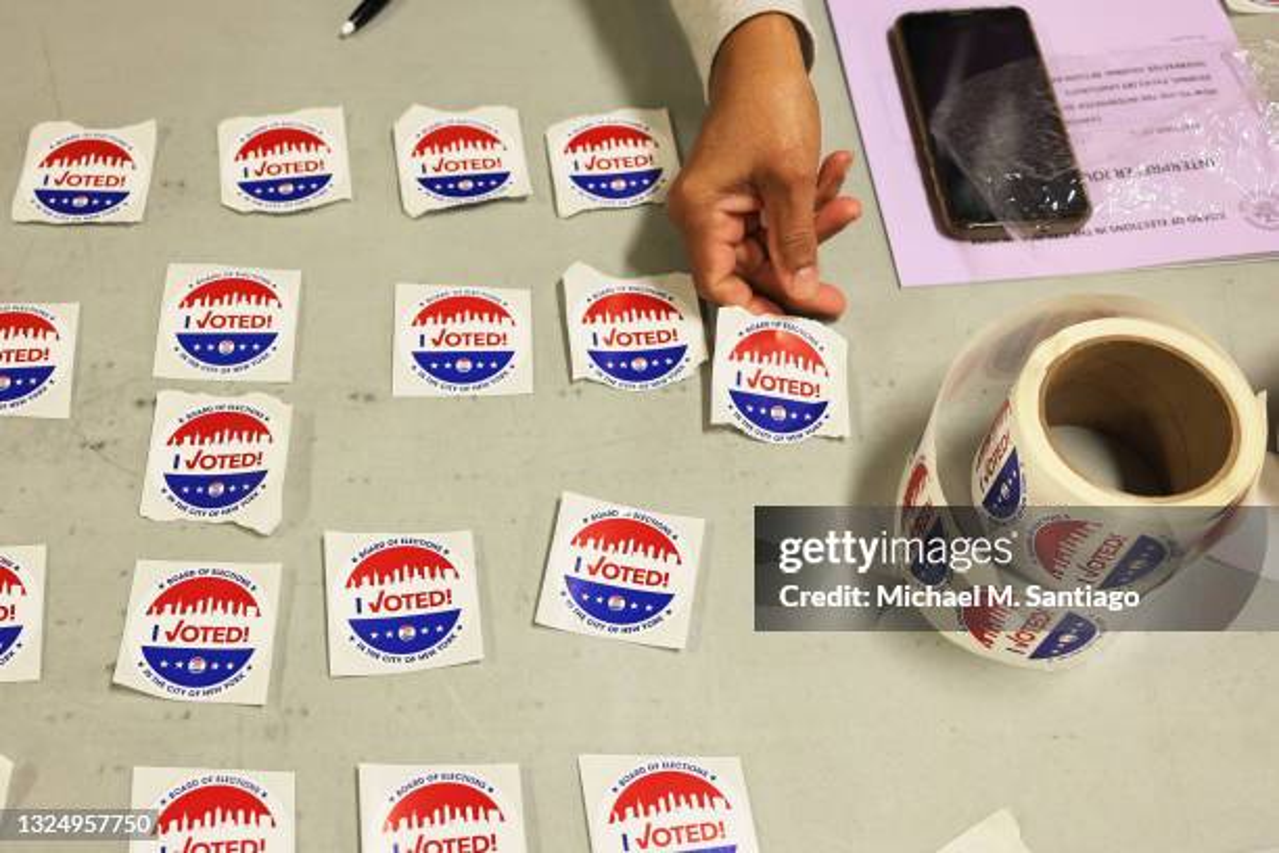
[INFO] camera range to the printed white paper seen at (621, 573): 743 millimetres
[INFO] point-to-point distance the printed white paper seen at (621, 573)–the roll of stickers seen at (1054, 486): 190 millimetres
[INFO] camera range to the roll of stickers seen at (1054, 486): 648 millimetres
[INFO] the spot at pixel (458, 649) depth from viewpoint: 727 millimetres
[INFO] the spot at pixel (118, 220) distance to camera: 815 millimetres
